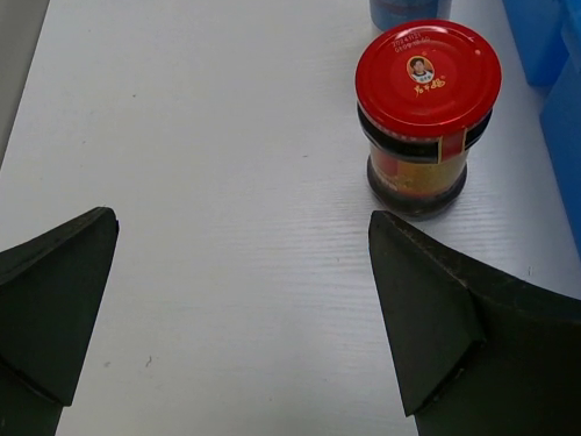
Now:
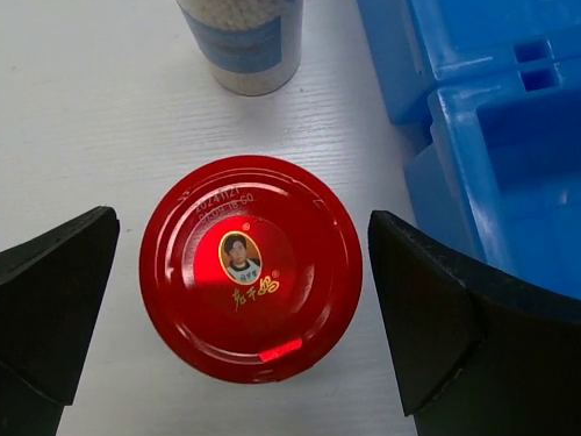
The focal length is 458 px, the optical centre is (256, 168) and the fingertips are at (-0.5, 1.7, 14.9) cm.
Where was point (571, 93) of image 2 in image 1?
out of view
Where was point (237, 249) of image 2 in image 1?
[418, 65]
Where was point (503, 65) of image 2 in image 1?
out of view
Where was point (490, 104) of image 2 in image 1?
out of view
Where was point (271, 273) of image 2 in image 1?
[440, 77]
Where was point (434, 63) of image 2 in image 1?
out of view
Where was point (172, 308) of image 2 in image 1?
[376, 96]
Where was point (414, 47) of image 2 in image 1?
out of view
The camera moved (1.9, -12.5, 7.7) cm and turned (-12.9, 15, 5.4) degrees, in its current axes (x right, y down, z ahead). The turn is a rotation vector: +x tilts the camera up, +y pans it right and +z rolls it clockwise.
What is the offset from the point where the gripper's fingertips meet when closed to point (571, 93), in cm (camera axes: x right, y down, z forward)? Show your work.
In image 1: out of view, so can't triangulate
Estimated depth ≈ 16.0 cm
Right of the camera ≈ 11.2 cm
Down from the camera ≈ -2.6 cm
From the fingertips = (right, down, depth) − fingertips = (11.2, -2.6, 16.0) − (-0.5, 1.7, 14.9) = (11.7, -4.3, 1.1) cm
Between the fingers? no
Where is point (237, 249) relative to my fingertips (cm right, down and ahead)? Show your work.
In image 1: (418, 65)
Lens distortion: small
Corrected for the turn = (418, 65) rotated by (12.9, -15, -5.4) degrees = (284, -52)
Parallax in y = -52 − 249 = -301 px
Pixels from centre = -52 − 168 = -220 px
Depth = (focal length × move down − pixels from centre × move ahead) ÷ parallax = (458 × (-12.5) − (-220) × 7.7) ÷ (-301) = (-5725 − (-1694)) ÷ (-301) = -4031 ÷ (-301) = 13.4 cm
Right of the camera = (x − centre x) × depth ÷ focal length = (237 − 256) × 13.4 ÷ 458 = -0.6 cm
Down from the camera = (y − centre y) × depth ÷ focal length = (249 − 168) × 13.4 ÷ 458 = 2.4 cm
From the fingertips = (right, down, depth) − fingertips = (-0.6, 2.4, 13.4) − (-0.5, 1.7, 14.9) = (-0.1, 0.7, -1.5) cm
Between the fingers? yes
